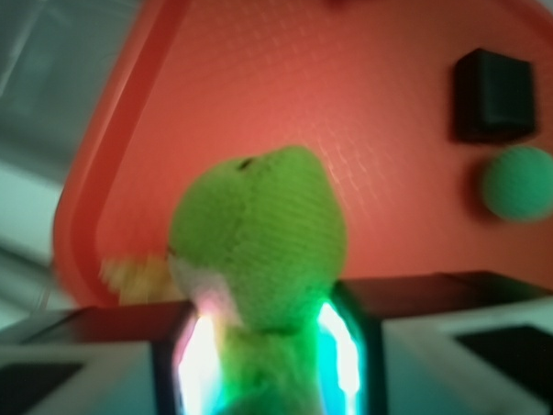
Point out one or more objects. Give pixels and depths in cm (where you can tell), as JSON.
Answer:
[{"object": "red tray", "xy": [292, 73], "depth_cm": 18.4}, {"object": "green animal", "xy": [259, 241]}]

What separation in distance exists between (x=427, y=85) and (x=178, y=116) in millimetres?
157

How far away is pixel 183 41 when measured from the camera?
179mm

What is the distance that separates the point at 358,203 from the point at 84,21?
0.202 metres

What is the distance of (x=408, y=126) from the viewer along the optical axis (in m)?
0.190

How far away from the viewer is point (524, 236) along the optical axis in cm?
19.6

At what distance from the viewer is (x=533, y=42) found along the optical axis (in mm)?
201

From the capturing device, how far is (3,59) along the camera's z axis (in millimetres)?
168

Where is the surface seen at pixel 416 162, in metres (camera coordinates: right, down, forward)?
(0.088, -0.029, 0.190)

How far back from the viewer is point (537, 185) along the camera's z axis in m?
0.157

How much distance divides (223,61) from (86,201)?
0.373 ft

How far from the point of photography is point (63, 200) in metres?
0.159

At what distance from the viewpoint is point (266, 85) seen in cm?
18.3

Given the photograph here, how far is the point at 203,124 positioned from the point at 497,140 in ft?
0.612

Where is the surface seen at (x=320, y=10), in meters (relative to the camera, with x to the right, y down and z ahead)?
(0.028, -0.123, 0.187)
